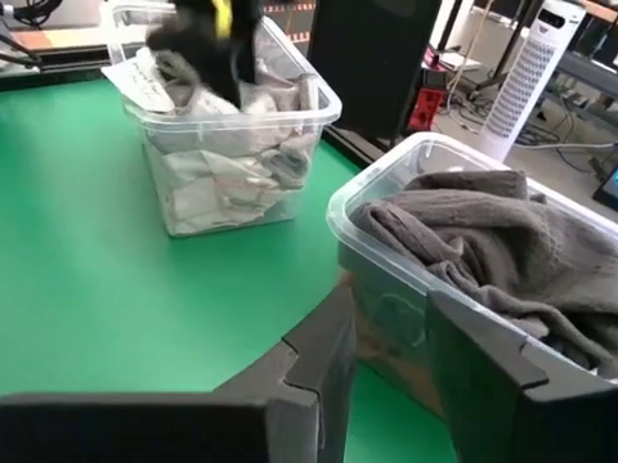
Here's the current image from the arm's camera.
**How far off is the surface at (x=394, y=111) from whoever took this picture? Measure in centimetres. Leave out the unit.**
224.3

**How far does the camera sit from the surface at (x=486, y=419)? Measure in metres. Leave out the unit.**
0.066

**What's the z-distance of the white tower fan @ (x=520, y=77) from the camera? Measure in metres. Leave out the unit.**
1.838

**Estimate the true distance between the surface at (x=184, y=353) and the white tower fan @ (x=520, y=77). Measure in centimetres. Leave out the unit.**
200.2

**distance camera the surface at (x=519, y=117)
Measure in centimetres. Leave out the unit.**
190.1

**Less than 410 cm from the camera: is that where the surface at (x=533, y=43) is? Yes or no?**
yes

